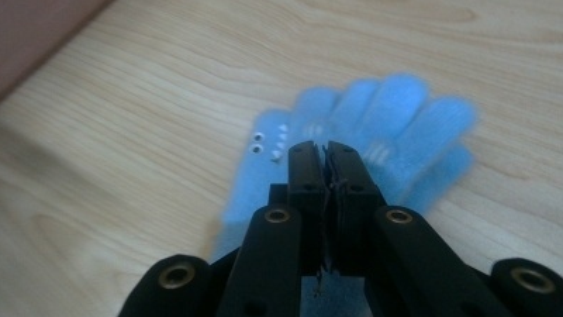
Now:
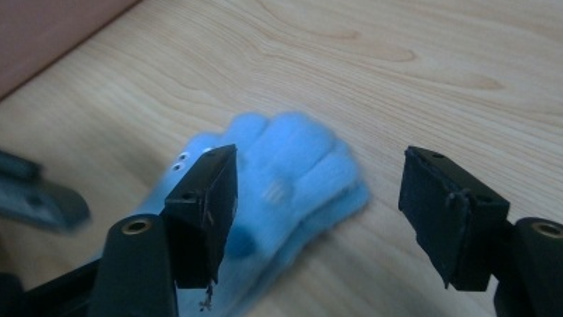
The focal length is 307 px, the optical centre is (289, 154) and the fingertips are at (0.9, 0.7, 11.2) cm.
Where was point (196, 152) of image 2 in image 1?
[271, 131]
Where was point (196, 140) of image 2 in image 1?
[264, 119]
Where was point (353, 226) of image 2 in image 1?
[463, 192]
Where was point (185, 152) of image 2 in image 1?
[257, 133]
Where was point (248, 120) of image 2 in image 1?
[316, 95]
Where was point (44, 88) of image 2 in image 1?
[51, 82]
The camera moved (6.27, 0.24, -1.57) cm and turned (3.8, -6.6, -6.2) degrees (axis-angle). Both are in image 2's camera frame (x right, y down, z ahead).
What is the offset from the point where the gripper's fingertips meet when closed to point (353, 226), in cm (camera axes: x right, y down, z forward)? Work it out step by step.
Same point in image 1: (463, 192)
Lens distortion: small
Without the rotation = (463, 192) rotated by (-3.8, 6.6, 6.2) degrees = (509, 239)
Disparity in x = 509 − 353 = 156 px
Pixels from centre = 509 − 289 = 220 px
Depth = (focal length × move right − pixels from centre × move ahead) / disparity = (307 × 6.27 − 220 × (-1.57)) / 156 = (1924.89 − (-345.4)) / 156 = 2270.29 / 156 = 14.6 cm
Right of the camera = (x − centre x) × depth / focal length = (353 − 289) × 14.6 / 307 = 3.0 cm
Down from the camera = (y − centre y) × depth / focal length = (226 − 154) × 14.6 / 307 = 3.4 cm
Offset = (right, down, depth) − fingertips = (3.0, 3.4, 14.6) − (0.9, 0.7, 11.2) = (2.1, 2.7, 3.4) cm
If I closed now, would that point be between the fingertips? no
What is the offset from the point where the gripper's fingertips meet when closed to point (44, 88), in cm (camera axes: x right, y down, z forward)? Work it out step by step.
Same point in image 1: (51, 82)
Lens distortion: small
Without the rotation = (51, 82) rotated by (-3.8, 6.6, 6.2) degrees = (113, 87)
Disparity in x = 113 − 44 = 69 px
Pixels from centre = 113 − 289 = -176 px
Depth = (focal length × move right − pixels from centre × move ahead) / disparity = (307 × 6.27 − (-176) × (-1.57)) / 69 = (1924.89 − 276.32) / 69 = 1648.57 / 69 = 23.9 cm
Right of the camera ≈ -19.3 cm
Down from the camera ≈ -5.2 cm
Offset = (right, down, depth) − fingertips = (-19.3, -5.2, 23.9) − (0.9, 0.7, 11.2) = (-20.2, -5.9, 12.7) cm
If I closed now, would that point be between the fingertips? no
